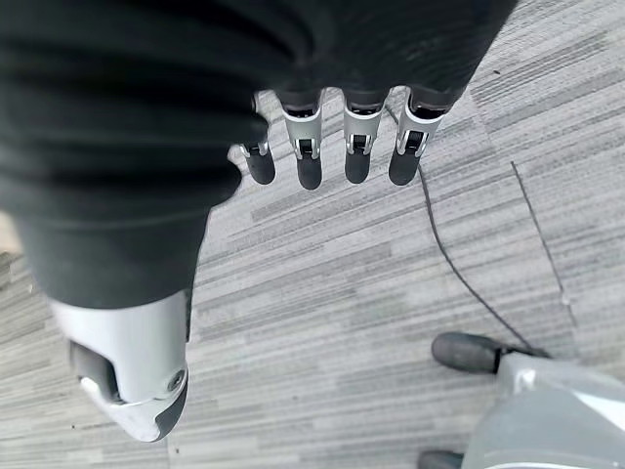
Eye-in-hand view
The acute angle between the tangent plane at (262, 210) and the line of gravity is 90 degrees.
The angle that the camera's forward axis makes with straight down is 23 degrees.
